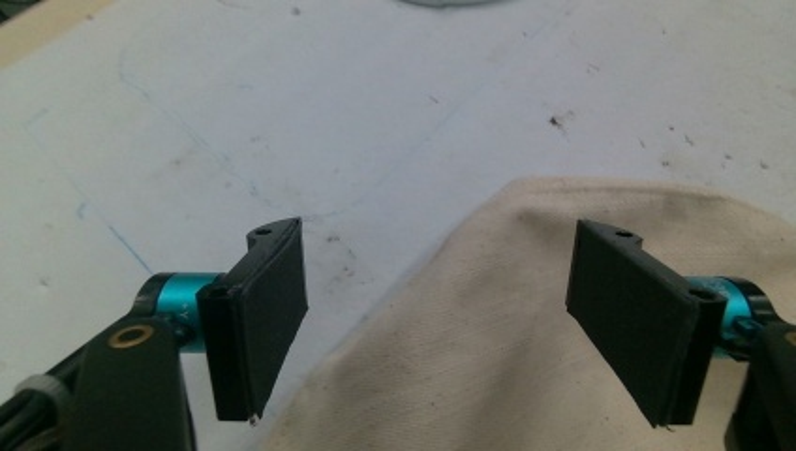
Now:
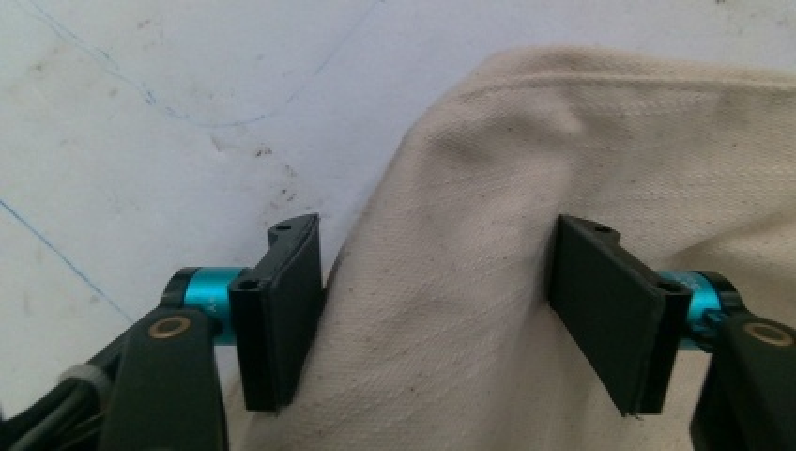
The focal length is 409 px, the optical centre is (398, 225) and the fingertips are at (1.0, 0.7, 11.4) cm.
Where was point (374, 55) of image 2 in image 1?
[419, 178]
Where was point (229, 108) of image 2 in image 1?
[311, 204]
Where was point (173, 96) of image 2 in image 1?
[271, 192]
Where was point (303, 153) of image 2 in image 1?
[362, 242]
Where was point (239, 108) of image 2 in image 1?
[318, 204]
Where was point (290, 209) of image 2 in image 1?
[349, 283]
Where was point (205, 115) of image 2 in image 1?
[293, 207]
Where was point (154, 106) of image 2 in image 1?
[256, 197]
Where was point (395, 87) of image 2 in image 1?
[433, 202]
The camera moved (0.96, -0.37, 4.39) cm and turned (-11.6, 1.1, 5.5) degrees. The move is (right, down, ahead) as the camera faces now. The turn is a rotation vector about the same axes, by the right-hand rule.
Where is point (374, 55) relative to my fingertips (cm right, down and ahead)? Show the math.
In image 1: (419, 178)
Lens distortion: small
Corrected for the turn = (419, 178) rotated by (11.6, -1.1, -5.5) degrees = (403, 90)
Disparity in y = 90 - 55 = 35 px
Pixels from centre = 90 - 225 = -135 px
Depth = (focal length × move down - pixels from centre × move ahead) / disparity = (409 × (-0.37) - (-135) × 4.39) / 35 = (-151.33 - (-592.65)) / 35 = 441.32 / 35 = 12.6 cm
Right of the camera = (x - centre x) × depth / focal length = (374 - 398) × 12.6 / 409 = -0.7 cm
Down from the camera = (y - centre y) × depth / focal length = (55 - 225) × 12.6 / 409 = -5.2 cm
From the fingertips = (right, down, depth) - fingertips = (-0.7, -5.2, 12.6) - (1.0, 0.7, 11.4) = (-1.7, -5.9, 1.2) cm
Between the fingers? no
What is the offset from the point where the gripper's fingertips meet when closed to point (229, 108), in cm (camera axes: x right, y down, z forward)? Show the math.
In image 1: (311, 204)
Lens distortion: small
Corrected for the turn = (311, 204) rotated by (11.6, -1.1, -5.5) degrees = (294, 128)
Disparity in x = 294 - 229 = 65 px
Pixels from centre = 294 - 398 = -104 px
Depth = (focal length × move right - pixels from centre × move ahead) / disparity = (409 × 0.96 - (-104) × 4.39) / 65 = (392.64 - (-456.56)) / 65 = 849.2 / 65 = 13.1 cm
Right of the camera = (x - centre x) × depth / focal length = (229 - 398) × 13.1 / 409 = -5.4 cm
Down from the camera = (y - centre y) × depth / focal length = (108 - 225) × 13.1 / 409 = -3.7 cm
From the fingertips = (right, down, depth) - fingertips = (-5.4, -3.7, 13.1) - (1.0, 0.7, 11.4) = (-6.4, -4.4, 1.7) cm
Between the fingers? no
